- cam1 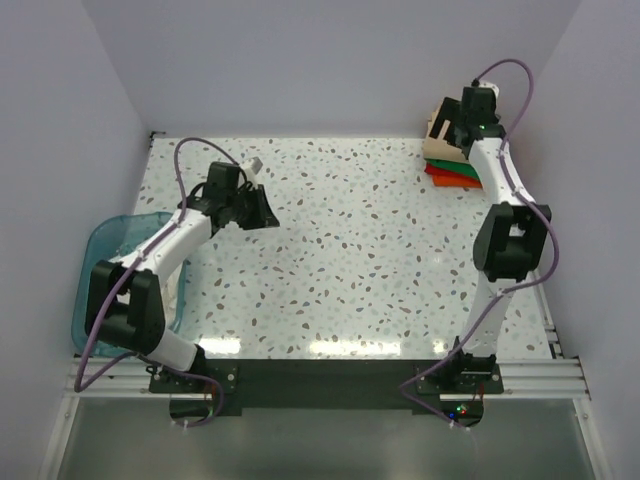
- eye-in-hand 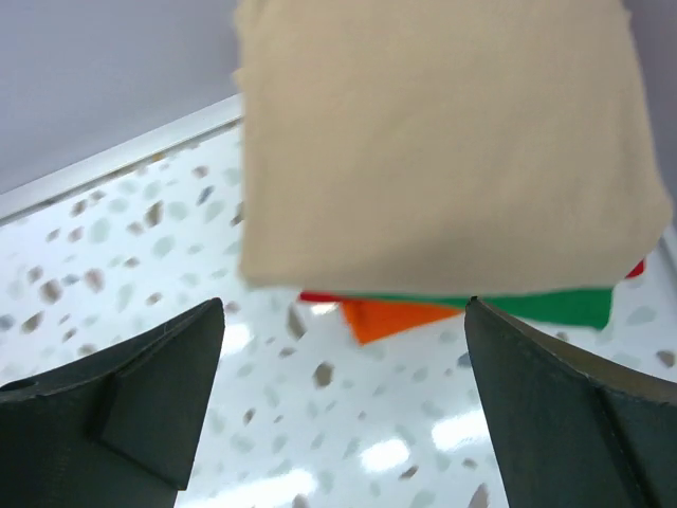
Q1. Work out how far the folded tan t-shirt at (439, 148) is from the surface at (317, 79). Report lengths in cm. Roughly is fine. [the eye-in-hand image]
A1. 9 cm.

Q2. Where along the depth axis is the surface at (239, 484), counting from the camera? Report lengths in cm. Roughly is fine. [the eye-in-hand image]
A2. 32 cm.

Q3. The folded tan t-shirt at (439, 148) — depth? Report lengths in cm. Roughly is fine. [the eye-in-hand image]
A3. 24 cm.

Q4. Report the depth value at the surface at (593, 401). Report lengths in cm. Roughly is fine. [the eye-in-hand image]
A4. 7 cm.

